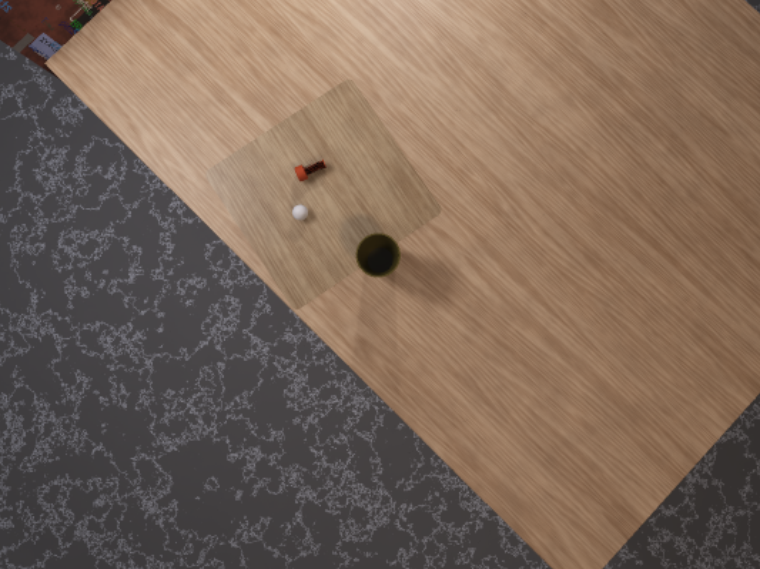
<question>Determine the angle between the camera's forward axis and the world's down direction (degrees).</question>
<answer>~3 degrees</answer>
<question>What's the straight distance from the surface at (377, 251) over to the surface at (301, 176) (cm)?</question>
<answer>~21.3 centimetres</answer>
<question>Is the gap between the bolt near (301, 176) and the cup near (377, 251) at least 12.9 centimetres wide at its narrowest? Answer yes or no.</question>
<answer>yes</answer>
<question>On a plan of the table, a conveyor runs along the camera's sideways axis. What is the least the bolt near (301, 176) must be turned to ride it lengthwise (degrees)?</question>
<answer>~22 degrees</answer>
